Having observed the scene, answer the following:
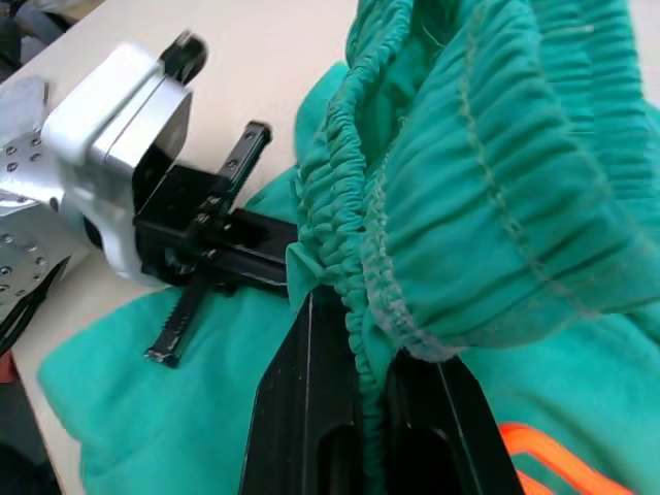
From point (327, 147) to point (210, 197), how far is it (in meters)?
0.100

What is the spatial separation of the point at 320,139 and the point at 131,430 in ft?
0.520

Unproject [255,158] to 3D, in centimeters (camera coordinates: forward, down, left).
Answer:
(19.5, -4.2, 3.6)

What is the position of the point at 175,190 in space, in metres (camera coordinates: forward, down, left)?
(0.166, -0.023, 0.063)

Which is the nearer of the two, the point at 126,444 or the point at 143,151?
the point at 143,151

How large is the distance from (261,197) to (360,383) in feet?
0.567

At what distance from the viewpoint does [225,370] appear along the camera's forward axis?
17.4 centimetres

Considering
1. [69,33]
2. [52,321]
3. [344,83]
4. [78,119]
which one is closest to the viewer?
[344,83]

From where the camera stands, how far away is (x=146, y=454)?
0.166 metres

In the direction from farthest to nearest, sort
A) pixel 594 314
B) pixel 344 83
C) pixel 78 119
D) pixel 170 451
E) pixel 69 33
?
pixel 69 33 > pixel 170 451 > pixel 78 119 > pixel 344 83 > pixel 594 314

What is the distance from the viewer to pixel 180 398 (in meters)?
0.174

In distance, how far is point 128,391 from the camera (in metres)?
0.182

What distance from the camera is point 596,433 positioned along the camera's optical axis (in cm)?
12.5

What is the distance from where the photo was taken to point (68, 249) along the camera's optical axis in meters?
0.206

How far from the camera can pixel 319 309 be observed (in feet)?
0.227

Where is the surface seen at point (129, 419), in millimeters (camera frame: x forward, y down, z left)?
(176, 76, 87)

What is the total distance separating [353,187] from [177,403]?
0.470 ft

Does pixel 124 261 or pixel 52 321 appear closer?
pixel 124 261

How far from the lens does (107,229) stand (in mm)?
156

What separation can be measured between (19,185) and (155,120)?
100 millimetres

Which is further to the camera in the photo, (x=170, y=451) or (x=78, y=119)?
(x=170, y=451)

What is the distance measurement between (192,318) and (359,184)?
5.34 inches

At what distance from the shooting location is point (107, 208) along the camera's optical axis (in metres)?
0.146
